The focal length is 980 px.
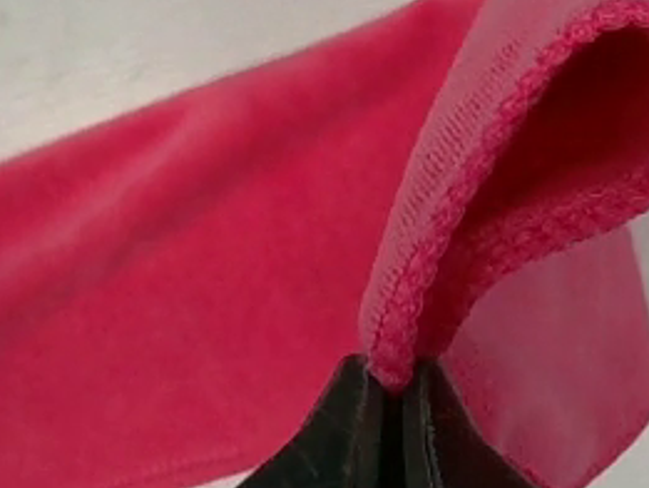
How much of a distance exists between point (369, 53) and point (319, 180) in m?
0.047

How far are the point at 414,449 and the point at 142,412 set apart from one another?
0.280m

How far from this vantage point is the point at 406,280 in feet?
0.440

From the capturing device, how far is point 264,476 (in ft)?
0.316

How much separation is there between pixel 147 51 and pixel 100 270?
0.081 meters

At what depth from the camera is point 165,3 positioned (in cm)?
35.1

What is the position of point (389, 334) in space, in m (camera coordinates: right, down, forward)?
(0.009, 0.012, 0.133)

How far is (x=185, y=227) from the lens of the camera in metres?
0.358

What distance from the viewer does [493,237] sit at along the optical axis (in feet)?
0.508

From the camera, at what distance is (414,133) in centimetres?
33.8

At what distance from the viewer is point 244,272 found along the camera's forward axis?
0.357 meters

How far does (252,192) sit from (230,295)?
0.126ft

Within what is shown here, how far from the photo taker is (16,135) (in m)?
0.369

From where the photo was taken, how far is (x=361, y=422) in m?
0.112

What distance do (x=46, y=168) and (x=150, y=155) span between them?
0.041 metres

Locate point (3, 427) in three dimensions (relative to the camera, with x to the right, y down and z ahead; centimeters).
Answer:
(-12.1, 6.9, 37.8)

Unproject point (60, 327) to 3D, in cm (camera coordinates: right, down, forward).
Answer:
(-9.7, 3.1, 37.1)

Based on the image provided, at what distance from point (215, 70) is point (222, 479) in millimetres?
151
